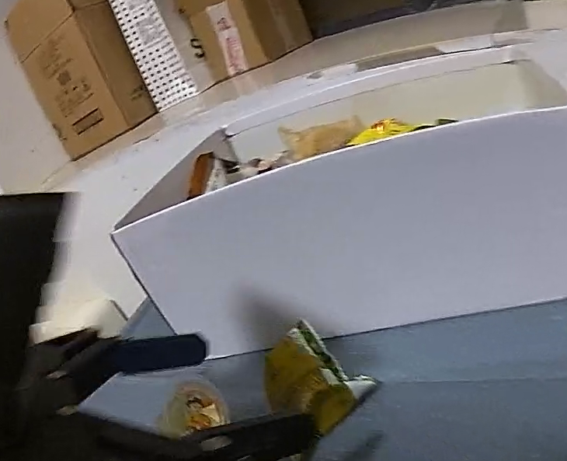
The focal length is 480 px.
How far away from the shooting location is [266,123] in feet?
1.500

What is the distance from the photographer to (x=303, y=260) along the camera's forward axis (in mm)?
279

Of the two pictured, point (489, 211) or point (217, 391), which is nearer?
point (489, 211)

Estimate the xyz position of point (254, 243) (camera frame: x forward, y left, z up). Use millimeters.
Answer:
(280, 17, -7)

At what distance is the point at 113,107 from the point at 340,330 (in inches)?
30.19

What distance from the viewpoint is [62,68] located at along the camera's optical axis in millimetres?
879

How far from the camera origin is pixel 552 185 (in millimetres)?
215

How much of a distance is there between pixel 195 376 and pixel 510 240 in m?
0.234

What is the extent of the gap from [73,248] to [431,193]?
798 mm

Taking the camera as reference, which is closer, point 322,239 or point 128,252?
point 322,239

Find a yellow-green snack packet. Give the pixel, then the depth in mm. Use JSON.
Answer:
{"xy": [315, 380], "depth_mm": 236}

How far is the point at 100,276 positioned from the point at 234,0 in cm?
56.5

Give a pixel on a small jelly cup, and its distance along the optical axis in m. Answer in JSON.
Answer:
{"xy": [193, 406], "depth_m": 0.266}

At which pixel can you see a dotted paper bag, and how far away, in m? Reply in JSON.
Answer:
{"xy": [149, 14], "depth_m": 0.830}

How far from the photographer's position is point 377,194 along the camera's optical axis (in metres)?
0.246

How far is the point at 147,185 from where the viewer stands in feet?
2.273

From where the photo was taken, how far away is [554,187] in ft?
0.707

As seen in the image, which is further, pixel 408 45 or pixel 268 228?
pixel 408 45

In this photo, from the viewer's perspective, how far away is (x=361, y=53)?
0.523 metres

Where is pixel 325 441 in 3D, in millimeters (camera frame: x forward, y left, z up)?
(233, -20, -110)

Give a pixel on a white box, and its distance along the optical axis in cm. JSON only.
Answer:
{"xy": [389, 231], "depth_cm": 25.5}
